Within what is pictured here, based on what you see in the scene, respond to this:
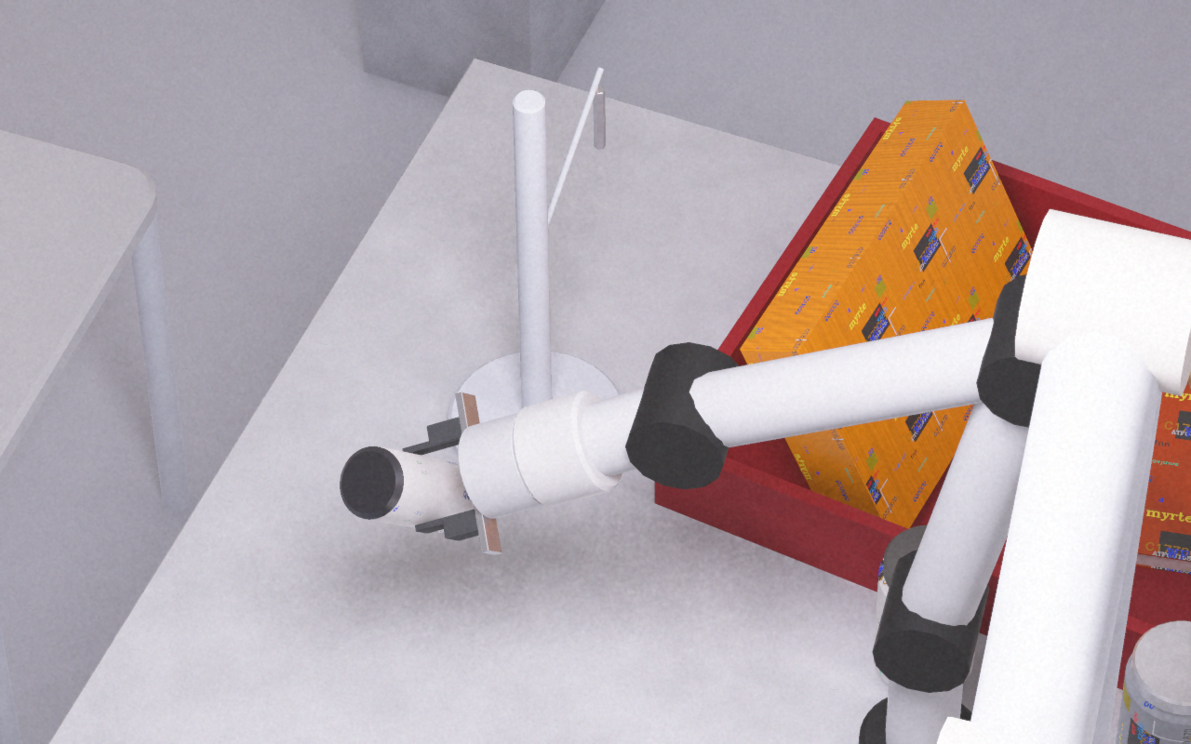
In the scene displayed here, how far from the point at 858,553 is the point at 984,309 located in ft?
0.804

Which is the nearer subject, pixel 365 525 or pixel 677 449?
pixel 677 449

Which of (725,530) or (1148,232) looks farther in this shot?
(725,530)

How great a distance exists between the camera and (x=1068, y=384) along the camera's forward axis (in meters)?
2.661

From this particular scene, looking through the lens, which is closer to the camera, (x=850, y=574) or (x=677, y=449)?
(x=677, y=449)

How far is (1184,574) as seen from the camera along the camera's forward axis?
3.398 m

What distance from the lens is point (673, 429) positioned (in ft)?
9.992

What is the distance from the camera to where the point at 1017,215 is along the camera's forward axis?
3609 millimetres

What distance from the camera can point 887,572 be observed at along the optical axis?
3.248 meters

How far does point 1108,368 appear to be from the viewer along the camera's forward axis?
2.657 meters

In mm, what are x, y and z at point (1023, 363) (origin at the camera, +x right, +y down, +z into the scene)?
(281, -6, 2863)

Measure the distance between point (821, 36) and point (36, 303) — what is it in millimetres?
1202

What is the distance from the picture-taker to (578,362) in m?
3.533

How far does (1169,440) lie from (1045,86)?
1.379 metres

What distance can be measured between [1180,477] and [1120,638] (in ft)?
1.878

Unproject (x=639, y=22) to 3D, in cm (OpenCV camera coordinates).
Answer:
(4.9, -39.0, 486.5)

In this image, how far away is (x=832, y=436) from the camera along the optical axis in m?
3.327
